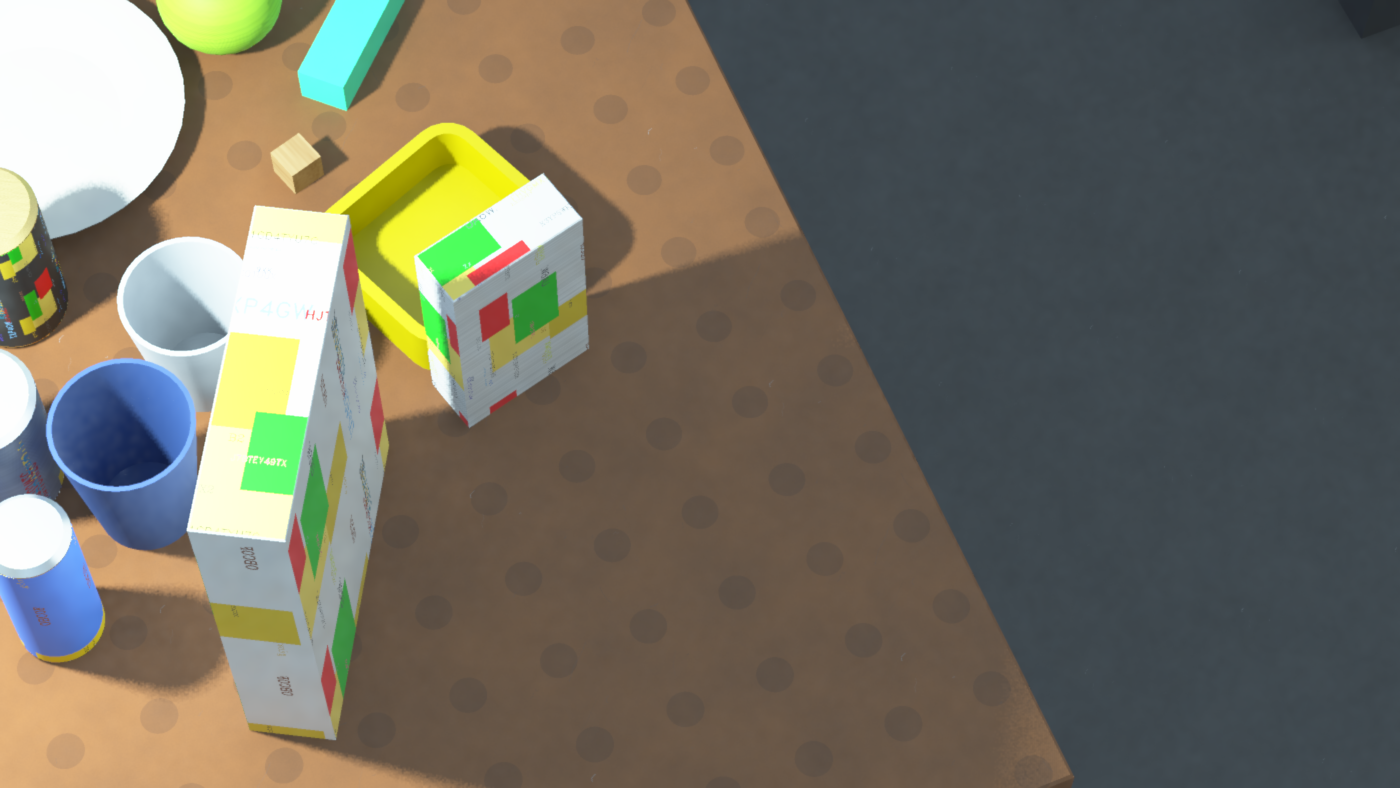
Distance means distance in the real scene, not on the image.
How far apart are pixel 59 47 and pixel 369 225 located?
252 millimetres

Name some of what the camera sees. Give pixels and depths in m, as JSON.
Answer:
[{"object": "box", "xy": [504, 299], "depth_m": 1.972}]

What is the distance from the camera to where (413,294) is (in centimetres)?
211.8

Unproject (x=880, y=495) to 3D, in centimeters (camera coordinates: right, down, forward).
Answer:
(11.2, 6.3, 205.8)

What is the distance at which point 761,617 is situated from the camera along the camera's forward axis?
202.0 cm

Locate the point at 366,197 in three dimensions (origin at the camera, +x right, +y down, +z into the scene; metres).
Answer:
(-0.213, -0.126, 2.113)

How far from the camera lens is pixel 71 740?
6.499 ft

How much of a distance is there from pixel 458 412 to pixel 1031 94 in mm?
1206

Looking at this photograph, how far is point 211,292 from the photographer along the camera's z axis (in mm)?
2066

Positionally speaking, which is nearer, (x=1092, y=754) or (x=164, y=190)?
(x=164, y=190)

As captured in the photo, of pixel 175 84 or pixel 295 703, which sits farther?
pixel 175 84

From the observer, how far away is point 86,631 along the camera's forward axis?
1.981 meters

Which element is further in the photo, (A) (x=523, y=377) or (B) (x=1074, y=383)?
(B) (x=1074, y=383)

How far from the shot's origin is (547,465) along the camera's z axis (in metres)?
2.066

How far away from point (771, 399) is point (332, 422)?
13.92 inches

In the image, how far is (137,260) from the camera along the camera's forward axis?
6.620 feet

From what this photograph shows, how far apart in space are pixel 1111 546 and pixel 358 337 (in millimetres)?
1188

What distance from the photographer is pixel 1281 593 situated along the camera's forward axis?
2.913 m
